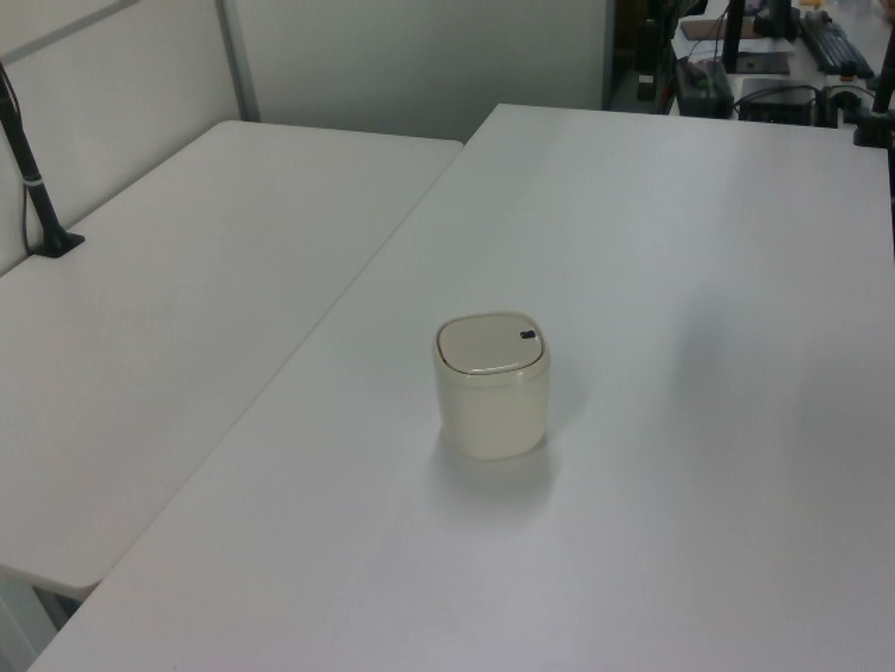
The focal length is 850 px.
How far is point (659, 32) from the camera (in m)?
0.973
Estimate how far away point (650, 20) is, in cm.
98.7
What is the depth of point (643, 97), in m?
1.043
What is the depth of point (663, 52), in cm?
101.3
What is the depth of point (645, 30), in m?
0.979
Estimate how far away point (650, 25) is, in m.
0.974
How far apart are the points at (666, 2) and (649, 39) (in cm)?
4.7
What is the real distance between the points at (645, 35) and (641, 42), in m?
0.009
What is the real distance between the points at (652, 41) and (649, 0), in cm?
4.8
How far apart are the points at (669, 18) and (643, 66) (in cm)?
6.7
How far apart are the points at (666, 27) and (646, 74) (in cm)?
5.9
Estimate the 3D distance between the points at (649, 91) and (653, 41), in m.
0.070
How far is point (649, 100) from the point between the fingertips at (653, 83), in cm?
4.9
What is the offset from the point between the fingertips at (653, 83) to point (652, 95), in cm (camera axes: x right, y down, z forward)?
-1.2, 2.8, -4.2
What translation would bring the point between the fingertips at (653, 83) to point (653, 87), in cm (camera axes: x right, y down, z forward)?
-1.2, 1.9, -4.8
